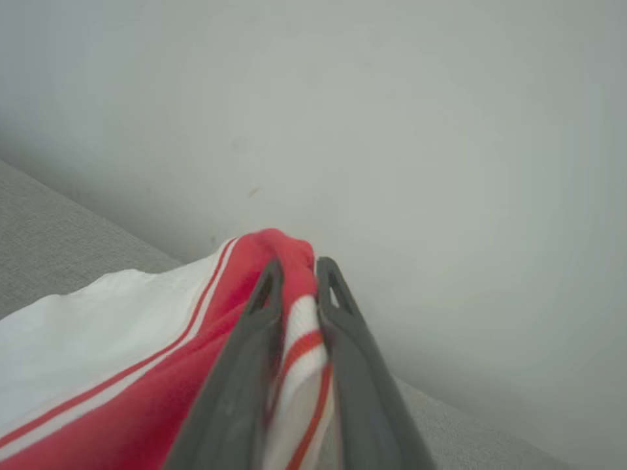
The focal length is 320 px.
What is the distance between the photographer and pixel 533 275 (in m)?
0.292

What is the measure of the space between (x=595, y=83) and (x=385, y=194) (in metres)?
0.165

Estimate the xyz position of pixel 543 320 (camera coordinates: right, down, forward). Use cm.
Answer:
(23.2, 8.6, 31.0)

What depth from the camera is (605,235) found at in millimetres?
258

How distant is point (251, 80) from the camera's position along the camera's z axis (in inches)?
11.41

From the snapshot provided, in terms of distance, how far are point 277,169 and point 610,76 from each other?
0.864 ft

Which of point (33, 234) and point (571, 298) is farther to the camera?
point (571, 298)

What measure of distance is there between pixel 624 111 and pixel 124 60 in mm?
419

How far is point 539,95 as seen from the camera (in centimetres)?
23.1

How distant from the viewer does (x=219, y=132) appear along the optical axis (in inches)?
12.73

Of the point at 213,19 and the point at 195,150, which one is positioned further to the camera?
the point at 195,150

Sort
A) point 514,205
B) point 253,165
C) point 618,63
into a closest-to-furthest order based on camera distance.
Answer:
point 618,63 → point 514,205 → point 253,165

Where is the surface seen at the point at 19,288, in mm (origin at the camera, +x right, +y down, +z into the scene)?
(-173, 31, 181)

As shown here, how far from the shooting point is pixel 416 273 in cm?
33.0

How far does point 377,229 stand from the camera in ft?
1.052

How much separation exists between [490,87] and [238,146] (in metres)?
0.222

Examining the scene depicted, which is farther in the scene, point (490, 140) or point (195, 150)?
point (195, 150)

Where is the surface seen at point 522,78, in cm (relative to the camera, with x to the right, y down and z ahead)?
(14.8, -11.1, 23.0)

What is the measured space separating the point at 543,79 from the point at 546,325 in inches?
9.08

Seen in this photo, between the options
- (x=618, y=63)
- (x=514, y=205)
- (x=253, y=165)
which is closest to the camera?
(x=618, y=63)

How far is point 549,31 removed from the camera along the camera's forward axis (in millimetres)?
213

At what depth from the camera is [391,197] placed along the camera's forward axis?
301 millimetres

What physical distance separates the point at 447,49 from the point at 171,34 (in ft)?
0.762
